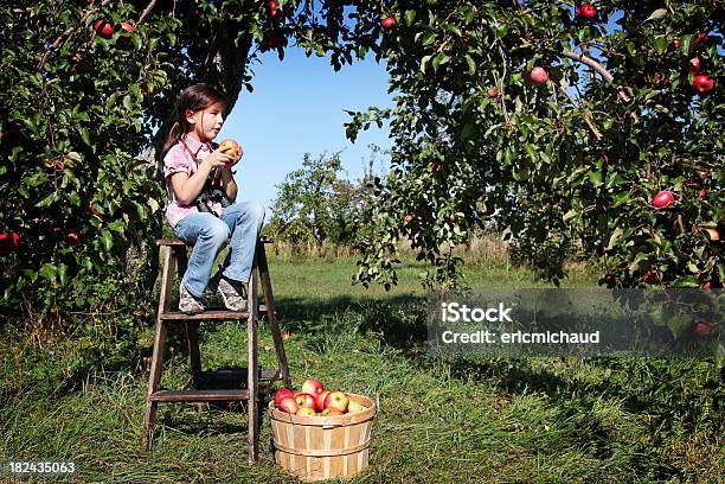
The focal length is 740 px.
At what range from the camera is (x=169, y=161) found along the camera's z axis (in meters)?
3.08

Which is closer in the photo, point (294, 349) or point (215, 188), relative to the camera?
point (215, 188)

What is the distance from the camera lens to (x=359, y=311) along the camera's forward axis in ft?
21.2

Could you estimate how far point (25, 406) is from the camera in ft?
11.1

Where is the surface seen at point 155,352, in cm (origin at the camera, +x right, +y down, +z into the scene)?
(-86, 46, 307)

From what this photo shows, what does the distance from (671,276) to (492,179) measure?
87.3 inches

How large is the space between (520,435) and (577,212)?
38.2 inches

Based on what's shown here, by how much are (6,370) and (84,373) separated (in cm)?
48

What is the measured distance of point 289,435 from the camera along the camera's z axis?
270cm

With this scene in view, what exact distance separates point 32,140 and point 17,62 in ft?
1.16

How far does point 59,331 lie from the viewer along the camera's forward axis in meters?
4.76

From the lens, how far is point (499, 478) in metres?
2.74

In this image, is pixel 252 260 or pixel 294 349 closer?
pixel 252 260

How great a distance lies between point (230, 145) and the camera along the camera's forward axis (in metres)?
3.01

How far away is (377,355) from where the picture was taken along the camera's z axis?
14.8 ft

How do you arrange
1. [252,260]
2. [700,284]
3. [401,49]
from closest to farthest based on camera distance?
1. [700,284]
2. [252,260]
3. [401,49]

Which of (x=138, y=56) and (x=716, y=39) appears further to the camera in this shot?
(x=138, y=56)

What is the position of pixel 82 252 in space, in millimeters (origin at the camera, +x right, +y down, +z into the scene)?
(-1175, 42, 3098)

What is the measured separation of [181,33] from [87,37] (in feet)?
4.27

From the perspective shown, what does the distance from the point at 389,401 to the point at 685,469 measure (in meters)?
1.39

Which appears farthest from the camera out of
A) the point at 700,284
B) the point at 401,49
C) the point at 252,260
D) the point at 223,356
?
the point at 223,356

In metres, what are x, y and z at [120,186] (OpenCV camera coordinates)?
(-0.97, -0.22, 2.96)

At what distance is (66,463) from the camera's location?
2.78 metres
